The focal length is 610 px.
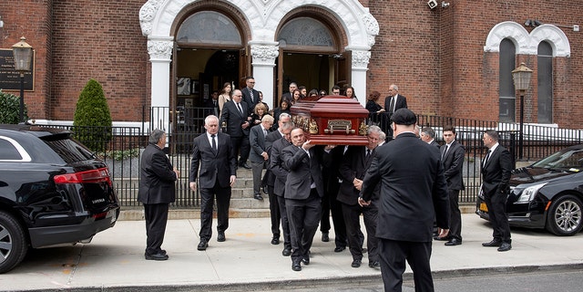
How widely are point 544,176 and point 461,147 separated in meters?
2.37

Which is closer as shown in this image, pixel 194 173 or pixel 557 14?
pixel 194 173

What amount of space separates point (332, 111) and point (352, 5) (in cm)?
982

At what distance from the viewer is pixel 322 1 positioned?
1678 centimetres

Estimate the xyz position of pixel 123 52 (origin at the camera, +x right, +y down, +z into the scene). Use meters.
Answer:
(-4.45, -2.47, 16.08)

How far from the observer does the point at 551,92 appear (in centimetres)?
1908

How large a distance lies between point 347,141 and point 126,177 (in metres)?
7.14

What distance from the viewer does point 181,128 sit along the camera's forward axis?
15.1 meters

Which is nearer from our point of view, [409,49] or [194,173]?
[194,173]

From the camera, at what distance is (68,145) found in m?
8.18

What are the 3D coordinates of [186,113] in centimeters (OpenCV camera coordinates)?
(-255, -78, 1470)

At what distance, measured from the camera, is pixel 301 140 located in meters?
7.95

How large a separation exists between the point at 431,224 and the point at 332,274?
245cm

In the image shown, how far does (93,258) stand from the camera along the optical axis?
851 centimetres

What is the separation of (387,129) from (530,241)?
18.6 ft

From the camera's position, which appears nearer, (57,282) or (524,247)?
(57,282)

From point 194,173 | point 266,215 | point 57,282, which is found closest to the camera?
point 57,282

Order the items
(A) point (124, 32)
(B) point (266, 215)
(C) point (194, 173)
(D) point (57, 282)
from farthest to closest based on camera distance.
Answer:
(A) point (124, 32) → (B) point (266, 215) → (C) point (194, 173) → (D) point (57, 282)

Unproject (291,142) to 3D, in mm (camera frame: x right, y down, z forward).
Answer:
(6, -45, 8523)

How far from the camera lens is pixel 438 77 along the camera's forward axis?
1848cm

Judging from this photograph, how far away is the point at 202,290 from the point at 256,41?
1010 centimetres

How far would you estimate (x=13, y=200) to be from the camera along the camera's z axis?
739cm

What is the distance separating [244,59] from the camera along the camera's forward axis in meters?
16.7
